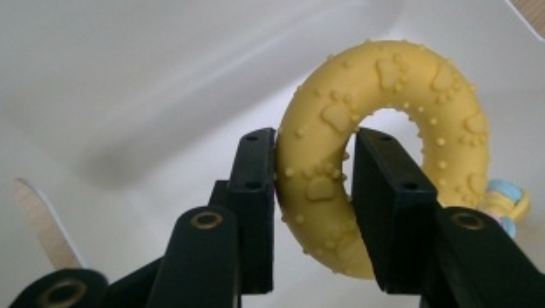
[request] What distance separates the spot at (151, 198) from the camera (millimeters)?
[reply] 249
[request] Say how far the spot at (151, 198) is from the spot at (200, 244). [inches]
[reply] 7.7
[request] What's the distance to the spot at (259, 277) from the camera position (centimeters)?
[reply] 7.9
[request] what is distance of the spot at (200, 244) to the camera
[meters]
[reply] 0.065
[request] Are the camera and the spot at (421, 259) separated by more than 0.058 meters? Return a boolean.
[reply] true
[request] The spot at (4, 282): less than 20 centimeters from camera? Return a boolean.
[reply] true
